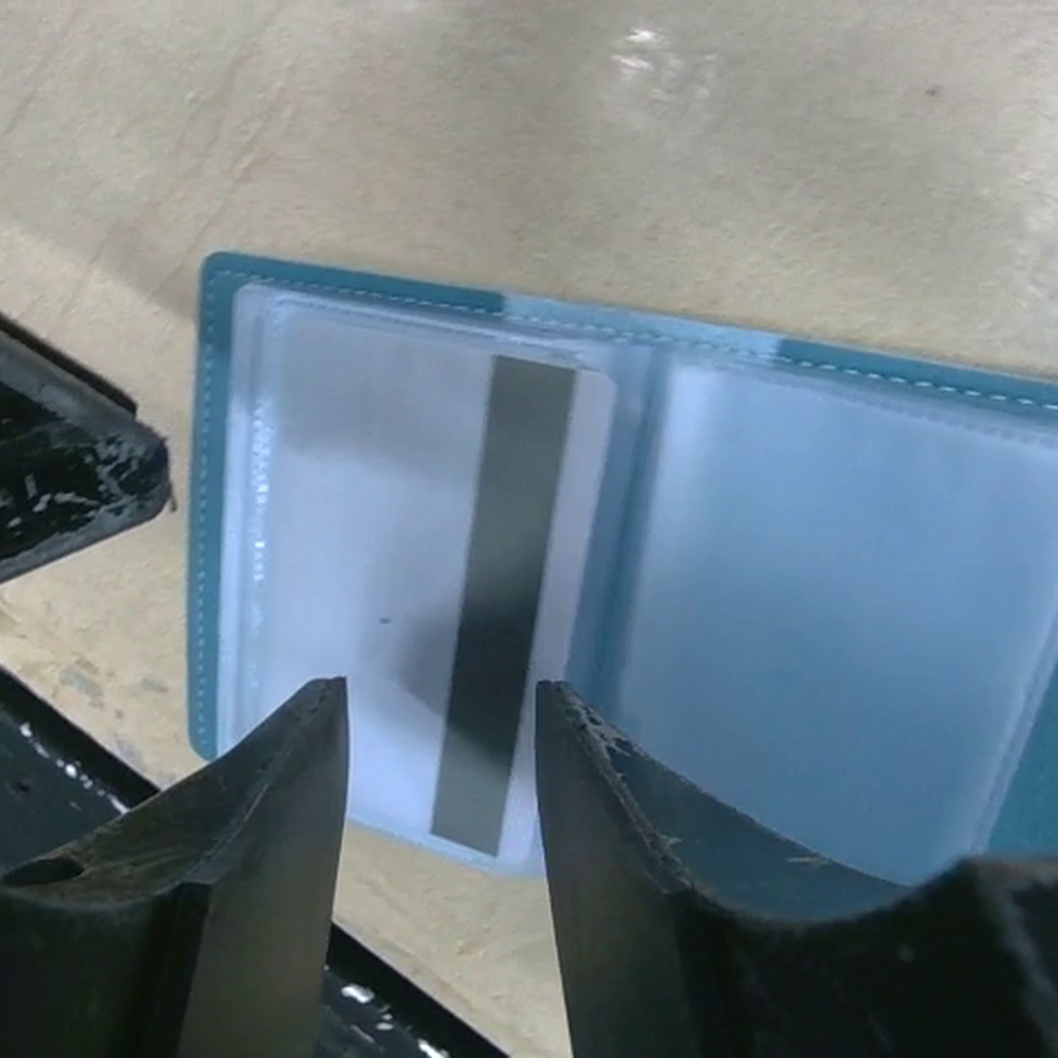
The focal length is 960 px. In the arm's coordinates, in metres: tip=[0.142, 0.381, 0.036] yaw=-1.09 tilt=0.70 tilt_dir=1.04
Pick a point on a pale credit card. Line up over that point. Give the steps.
Pale credit card: pixel (380, 552)
Going straight down, the gripper lands at: (473, 680)
Gap right in the picture ≈ -0.017 m
Gap up in the picture ≈ 0.020 m
Picture right, in the arm's axes = (cos(yaw), sin(yaw)) = (cos(-1.09), sin(-1.09)) = (0.462, -0.887)
Picture up, in the arm's axes = (-sin(yaw), cos(yaw)) = (0.887, 0.462)
Move = gap right × picture right + gap up × picture up = -0.017 × (0.462, -0.887) + 0.020 × (0.887, 0.462) = (0.010, 0.024) m
New position = tip + move = (0.142, 0.381) + (0.010, 0.024) = (0.152, 0.405) m
Distance to move = √(0.010² + 0.024²) = 0.026 m
Already lined up (within 0.02 m)? 0.026 ≥ 0.02, so no
